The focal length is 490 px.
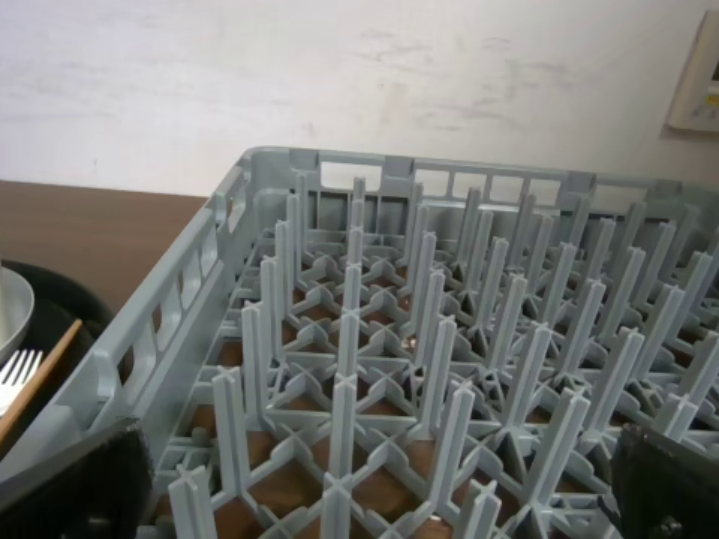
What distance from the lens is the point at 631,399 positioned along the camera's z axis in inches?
13.23

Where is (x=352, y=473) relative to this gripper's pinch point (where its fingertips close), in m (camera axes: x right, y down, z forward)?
(-0.008, 0.084, 0.186)

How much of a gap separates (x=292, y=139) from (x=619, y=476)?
21.78 inches

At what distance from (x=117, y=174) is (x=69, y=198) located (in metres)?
0.061

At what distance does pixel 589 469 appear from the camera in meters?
0.274

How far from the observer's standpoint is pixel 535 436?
0.985 ft

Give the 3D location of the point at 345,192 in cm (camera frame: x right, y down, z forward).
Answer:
(-1.4, -7.9, 50.1)

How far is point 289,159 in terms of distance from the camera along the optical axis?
1.629 ft

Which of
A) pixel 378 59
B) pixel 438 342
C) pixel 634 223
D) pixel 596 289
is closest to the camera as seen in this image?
pixel 438 342

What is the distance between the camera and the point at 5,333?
33.4 centimetres

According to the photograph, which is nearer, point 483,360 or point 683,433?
point 683,433

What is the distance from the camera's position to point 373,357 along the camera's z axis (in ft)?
1.162

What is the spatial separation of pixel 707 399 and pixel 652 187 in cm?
25.0

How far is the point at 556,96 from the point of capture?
21.78 inches

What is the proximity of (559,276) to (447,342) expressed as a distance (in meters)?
0.153

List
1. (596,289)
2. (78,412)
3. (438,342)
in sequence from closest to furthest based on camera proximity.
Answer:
1. (78,412)
2. (438,342)
3. (596,289)

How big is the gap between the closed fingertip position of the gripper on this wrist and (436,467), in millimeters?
172

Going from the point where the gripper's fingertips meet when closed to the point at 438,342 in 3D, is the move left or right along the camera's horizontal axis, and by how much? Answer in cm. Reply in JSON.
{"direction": "right", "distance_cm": 4.2}

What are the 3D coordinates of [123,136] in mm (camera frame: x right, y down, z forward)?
(-285, -161, 598)

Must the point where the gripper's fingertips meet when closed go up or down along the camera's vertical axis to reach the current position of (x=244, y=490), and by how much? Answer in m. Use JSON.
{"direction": "down", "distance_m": 0.081}

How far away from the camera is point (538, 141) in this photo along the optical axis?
58.0cm

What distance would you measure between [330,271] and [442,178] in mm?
189

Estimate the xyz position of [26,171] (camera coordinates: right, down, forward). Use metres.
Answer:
(-0.419, -0.124, 0.626)

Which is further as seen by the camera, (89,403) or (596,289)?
(596,289)

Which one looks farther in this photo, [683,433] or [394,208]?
[394,208]

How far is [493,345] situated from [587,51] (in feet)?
1.251

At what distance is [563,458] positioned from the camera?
0.251m
